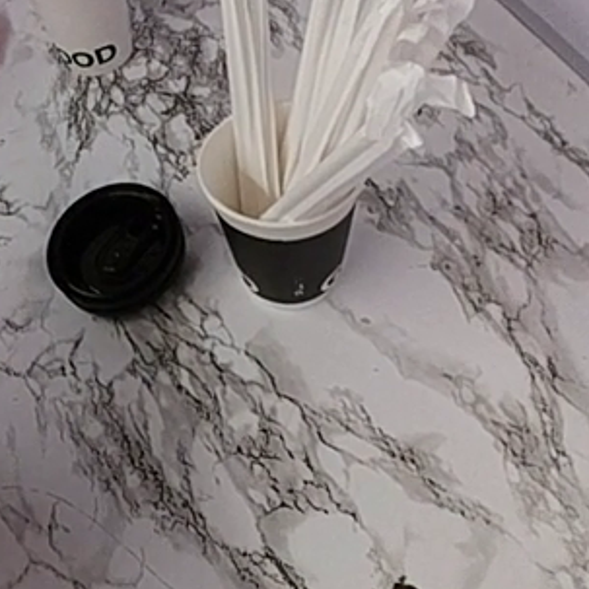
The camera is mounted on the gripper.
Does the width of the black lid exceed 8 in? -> no
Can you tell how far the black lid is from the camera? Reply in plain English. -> The range from the camera to the black lid is 17.7 in.
